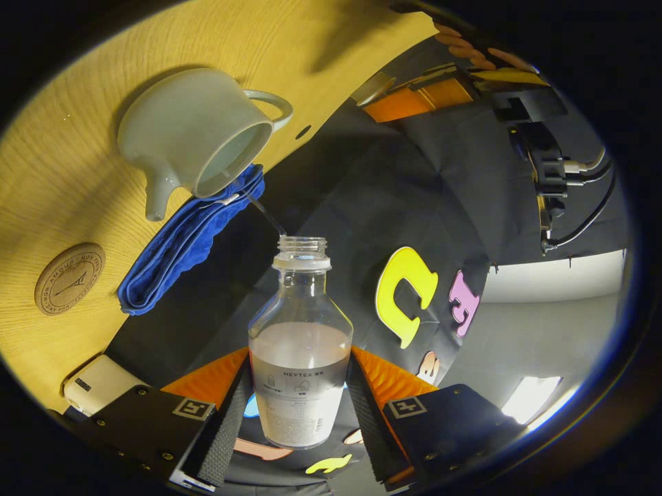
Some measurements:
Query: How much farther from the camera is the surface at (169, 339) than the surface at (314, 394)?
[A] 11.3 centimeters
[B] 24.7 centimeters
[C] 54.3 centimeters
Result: [B] 24.7 centimeters
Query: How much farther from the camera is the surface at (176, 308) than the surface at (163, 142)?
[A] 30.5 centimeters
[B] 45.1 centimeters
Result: [A] 30.5 centimeters
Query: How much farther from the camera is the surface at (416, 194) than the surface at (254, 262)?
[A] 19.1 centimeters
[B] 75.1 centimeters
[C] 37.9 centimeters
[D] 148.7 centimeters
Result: [C] 37.9 centimeters
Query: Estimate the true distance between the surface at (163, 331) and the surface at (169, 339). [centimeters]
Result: 2.6 centimeters
